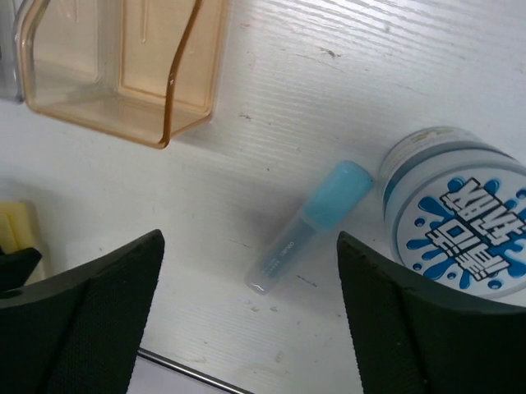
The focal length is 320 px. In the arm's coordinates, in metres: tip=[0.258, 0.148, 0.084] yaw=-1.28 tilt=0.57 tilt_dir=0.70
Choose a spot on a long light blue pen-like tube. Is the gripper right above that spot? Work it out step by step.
Long light blue pen-like tube: pixel (308, 226)
Spot straight below the gripper: (281, 188)
Gap right in the picture ≈ 0.022 m
Gap up in the picture ≈ -0.018 m
Picture right, in the arm's axes = (cos(yaw), sin(yaw)) = (cos(-1.28), sin(-1.28)) = (0.287, -0.958)
Picture up, in the arm's axes = (-sin(yaw), cos(yaw)) = (0.958, 0.287)
Move = gap right * picture right + gap up * picture up = 0.022 * (0.287, -0.958) + (-0.018) * (0.958, 0.287) = (-0.011, -0.026) m
Target = tip + move = (0.258, 0.148) + (-0.011, -0.026) = (0.247, 0.122) m
Distance to move = sqrt((-0.011)^2 + (-0.026)^2) = 0.028 m
Lined up (within 0.02 m)? 0.028 >= 0.02, so no
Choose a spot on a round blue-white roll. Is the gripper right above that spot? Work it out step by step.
Round blue-white roll: pixel (456, 213)
Spot straight below the gripper: (281, 188)
Gap right in the picture ≈ 0.084 m
Gap up in the picture ≈ 0.021 m (as if seen from straight overhead; perspective puts the point's pixel below the landing spot)
Picture right, in the arm's axes = (cos(yaw), sin(yaw)) = (cos(-1.28), sin(-1.28)) = (0.287, -0.958)
Picture up, in the arm's axes = (-sin(yaw), cos(yaw)) = (0.958, 0.287)
Move = gap right * picture right + gap up * picture up = 0.084 * (0.287, -0.958) + 0.021 * (0.958, 0.287) = (0.044, -0.074) m
Target = tip + move = (0.258, 0.148) + (0.044, -0.074) = (0.302, 0.074) m
Distance to move = sqrt(0.044^2 + (-0.074)^2) = 0.086 m
Lined up (within 0.02 m)? 0.086 >= 0.02, so no
